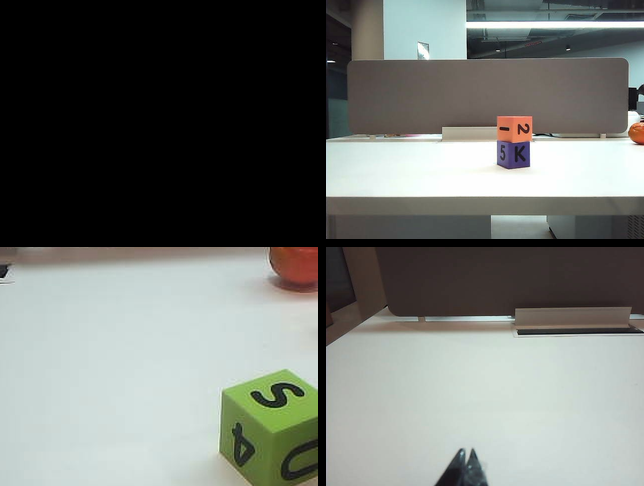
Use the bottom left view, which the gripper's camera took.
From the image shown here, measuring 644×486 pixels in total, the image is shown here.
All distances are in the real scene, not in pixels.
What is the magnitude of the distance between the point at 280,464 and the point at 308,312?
0.27 metres

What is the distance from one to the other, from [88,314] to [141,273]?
0.407 ft

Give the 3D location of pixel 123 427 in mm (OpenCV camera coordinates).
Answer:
(-26, 44, 375)

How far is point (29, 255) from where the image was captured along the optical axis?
71.3 cm

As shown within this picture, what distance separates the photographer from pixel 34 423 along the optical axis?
0.38 metres

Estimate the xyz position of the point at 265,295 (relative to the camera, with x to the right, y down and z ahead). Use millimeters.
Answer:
(117, -77, 573)

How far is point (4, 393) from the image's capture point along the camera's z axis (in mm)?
419

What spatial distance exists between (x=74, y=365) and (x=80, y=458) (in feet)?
0.41

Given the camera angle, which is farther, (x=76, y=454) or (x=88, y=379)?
(x=88, y=379)

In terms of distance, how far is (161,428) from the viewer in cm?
37.4

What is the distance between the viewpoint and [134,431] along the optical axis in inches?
14.59

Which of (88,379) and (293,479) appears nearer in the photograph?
(293,479)

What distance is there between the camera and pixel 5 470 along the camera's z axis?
33.9 cm

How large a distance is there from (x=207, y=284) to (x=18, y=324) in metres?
0.22

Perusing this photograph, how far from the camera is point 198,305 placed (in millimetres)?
553

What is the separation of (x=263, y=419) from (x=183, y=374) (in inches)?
5.81

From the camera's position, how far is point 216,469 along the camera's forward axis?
1.096ft

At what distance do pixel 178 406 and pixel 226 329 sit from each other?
138mm

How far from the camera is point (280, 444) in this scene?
292mm

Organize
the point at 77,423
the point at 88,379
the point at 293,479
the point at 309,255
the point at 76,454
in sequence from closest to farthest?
1. the point at 293,479
2. the point at 76,454
3. the point at 77,423
4. the point at 88,379
5. the point at 309,255

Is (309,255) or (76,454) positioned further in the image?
(309,255)

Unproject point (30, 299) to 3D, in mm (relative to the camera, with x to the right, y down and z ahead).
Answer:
(-143, -75, 582)

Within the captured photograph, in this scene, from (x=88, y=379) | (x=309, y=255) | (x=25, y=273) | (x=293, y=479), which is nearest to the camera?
(x=293, y=479)
